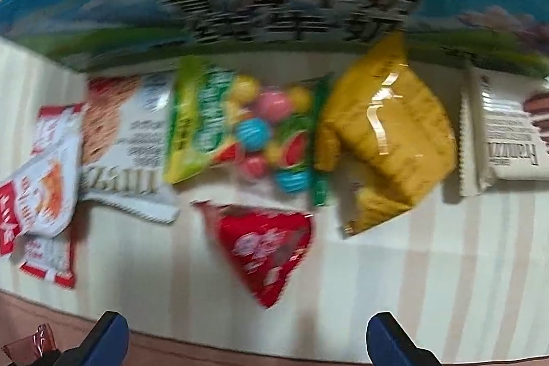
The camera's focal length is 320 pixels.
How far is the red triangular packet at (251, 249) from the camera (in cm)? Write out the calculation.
Physical size: about 4.3 cm
Opposite edges: (248, 289), (256, 208)
Size in pixels = sqrt((256 - 248)^2 + (289 - 208)^2) = 81 px
Distance from the camera = focal length * physical size / size in pixels = 320 * 4.3 / 81 = 17.0 cm
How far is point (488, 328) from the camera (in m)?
0.17
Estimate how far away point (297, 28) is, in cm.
14.7
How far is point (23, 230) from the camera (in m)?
0.21
